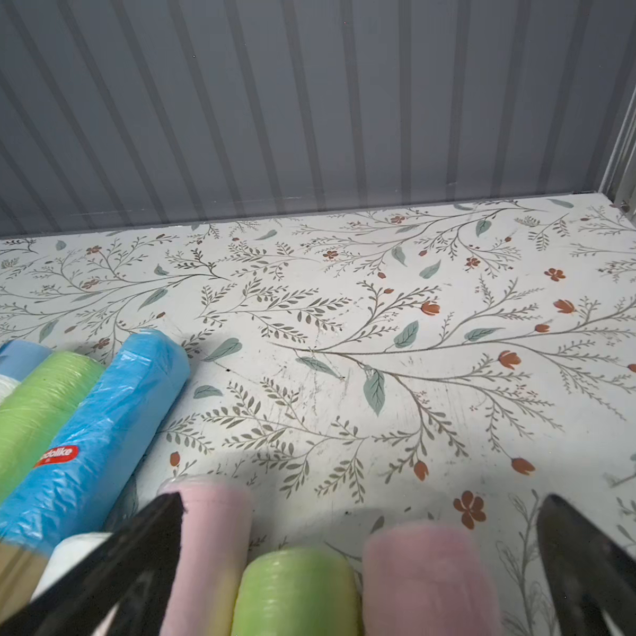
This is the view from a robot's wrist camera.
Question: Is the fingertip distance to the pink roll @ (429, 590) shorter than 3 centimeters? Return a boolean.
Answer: False

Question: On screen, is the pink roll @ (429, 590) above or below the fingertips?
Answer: Below

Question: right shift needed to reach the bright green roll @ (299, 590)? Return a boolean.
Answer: False

